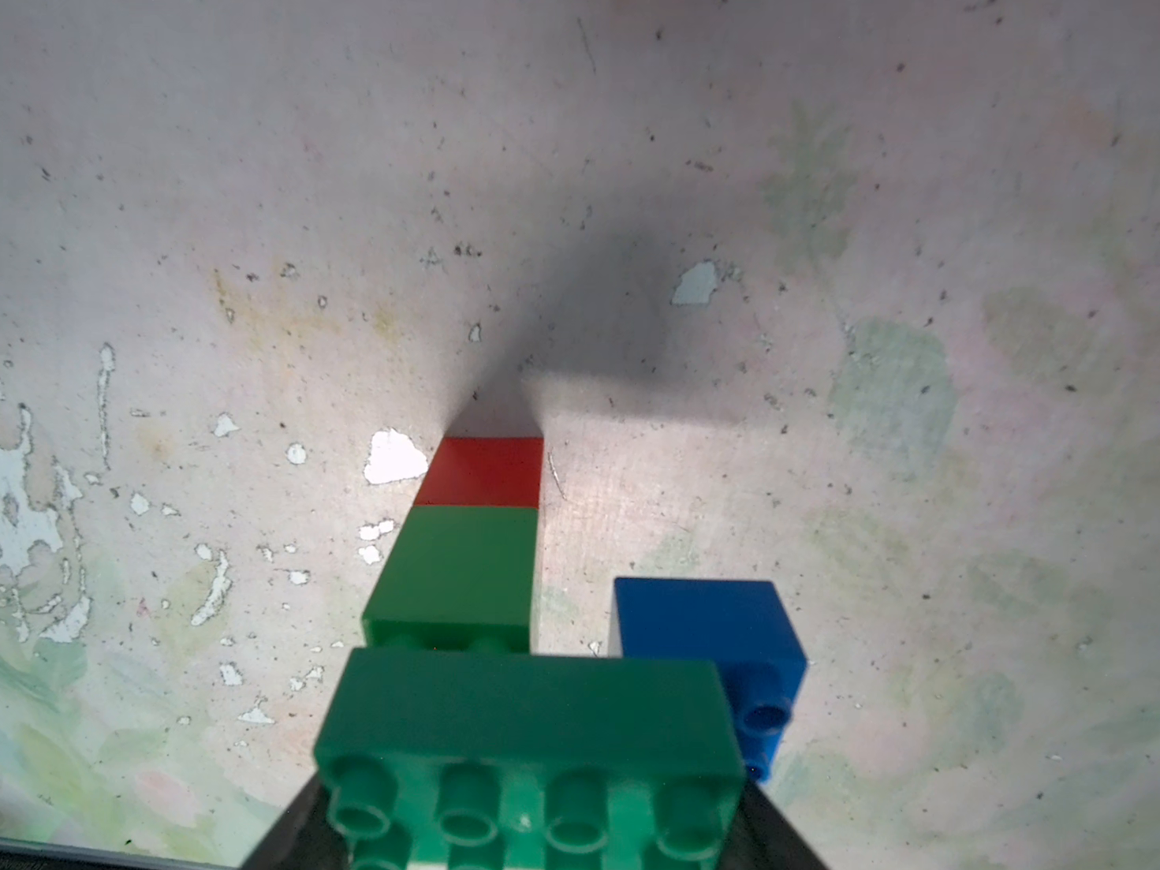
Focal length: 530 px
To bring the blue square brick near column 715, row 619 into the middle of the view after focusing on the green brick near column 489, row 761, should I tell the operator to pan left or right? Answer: Right.
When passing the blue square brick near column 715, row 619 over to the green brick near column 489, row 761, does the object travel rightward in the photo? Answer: No.
